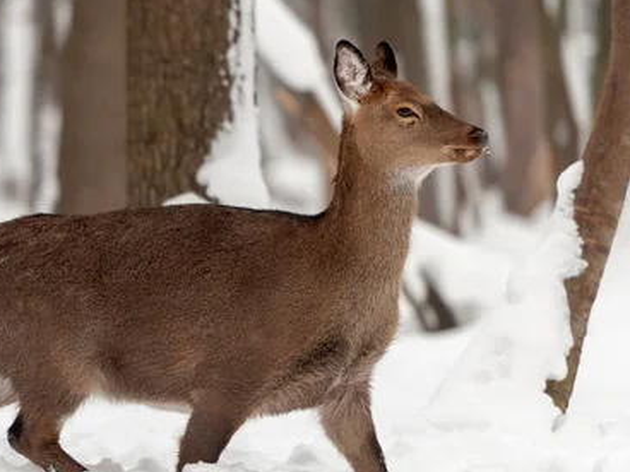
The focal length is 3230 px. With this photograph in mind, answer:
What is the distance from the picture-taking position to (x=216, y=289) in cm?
1351

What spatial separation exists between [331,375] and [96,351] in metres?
1.07

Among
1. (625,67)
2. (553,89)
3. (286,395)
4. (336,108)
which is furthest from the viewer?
(553,89)

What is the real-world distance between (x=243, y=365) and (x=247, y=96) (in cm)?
468

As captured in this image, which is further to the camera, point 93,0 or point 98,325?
point 93,0

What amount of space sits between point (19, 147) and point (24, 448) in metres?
50.0

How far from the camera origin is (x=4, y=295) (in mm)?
13699

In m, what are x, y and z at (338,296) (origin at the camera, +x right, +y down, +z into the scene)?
(0.10, 0.25, 13.31)

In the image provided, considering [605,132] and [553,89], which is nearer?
[605,132]

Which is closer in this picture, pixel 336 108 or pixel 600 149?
pixel 600 149

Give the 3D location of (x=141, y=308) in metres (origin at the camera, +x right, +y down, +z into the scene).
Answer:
(-0.73, 0.31, 13.65)

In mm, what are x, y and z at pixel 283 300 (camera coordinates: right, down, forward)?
(-130, 264, 13280)

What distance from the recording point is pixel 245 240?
1372cm

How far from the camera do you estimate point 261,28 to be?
959 inches

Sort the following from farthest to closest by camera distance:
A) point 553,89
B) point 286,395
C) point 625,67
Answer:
point 553,89 → point 625,67 → point 286,395

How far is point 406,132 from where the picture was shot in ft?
44.6

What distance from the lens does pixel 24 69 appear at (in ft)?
209

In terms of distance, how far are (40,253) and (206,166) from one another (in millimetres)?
3755

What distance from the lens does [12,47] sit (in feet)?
215

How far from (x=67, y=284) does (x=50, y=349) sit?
0.30m

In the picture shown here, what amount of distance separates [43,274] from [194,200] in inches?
142

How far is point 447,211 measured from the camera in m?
38.8

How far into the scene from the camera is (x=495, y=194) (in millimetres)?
69801
